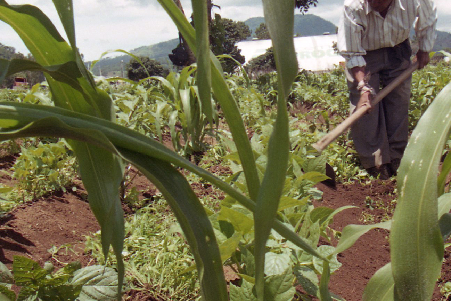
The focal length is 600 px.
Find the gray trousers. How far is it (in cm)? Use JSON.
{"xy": [387, 113], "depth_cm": 422.4}
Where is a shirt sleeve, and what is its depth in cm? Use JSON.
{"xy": [425, 22], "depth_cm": 410.7}
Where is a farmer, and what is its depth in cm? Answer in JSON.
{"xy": [383, 56], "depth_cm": 422.1}
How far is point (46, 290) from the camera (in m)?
1.822
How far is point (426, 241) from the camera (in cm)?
129.7
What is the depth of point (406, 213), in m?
1.307
